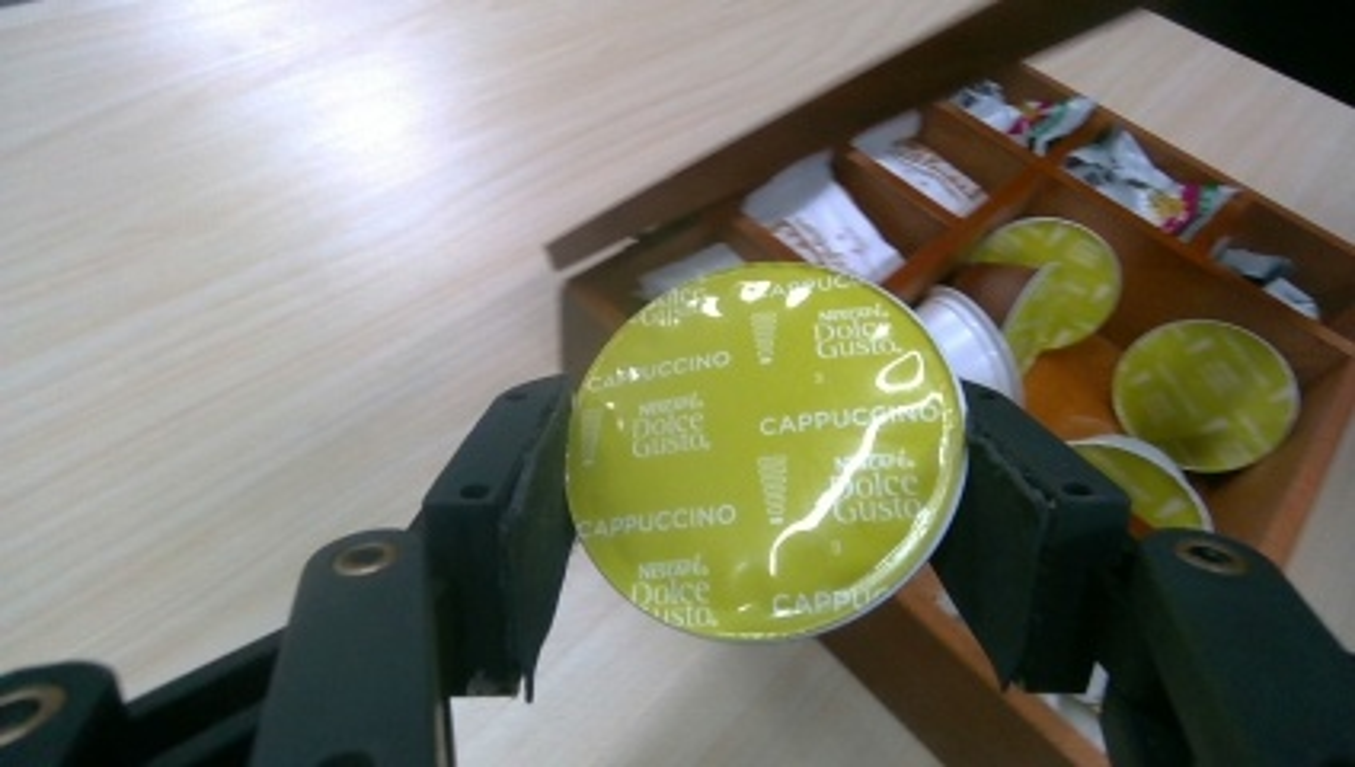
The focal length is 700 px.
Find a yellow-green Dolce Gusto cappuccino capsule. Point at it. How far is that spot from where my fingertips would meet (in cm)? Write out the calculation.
Where the fingertips would meet: at (736, 429), depth ≈ 11.4 cm
Yellow-green Dolce Gusto cappuccino capsule: at (768, 423), depth ≈ 8.1 cm
Ahead = object depth - fingertip depth = 8.1 - 11.4 = -3.3 cm
Right of the fingertips ≈ 0.1 cm
Down from the fingertips ≈ -0.3 cm
Distance = √(ahead² + right² + down²) = √((-3.3)² + 0.1² + (-0.3)²) = 3.3 cm
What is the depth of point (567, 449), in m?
0.09
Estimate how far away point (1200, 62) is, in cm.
48.0
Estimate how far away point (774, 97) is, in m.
0.38
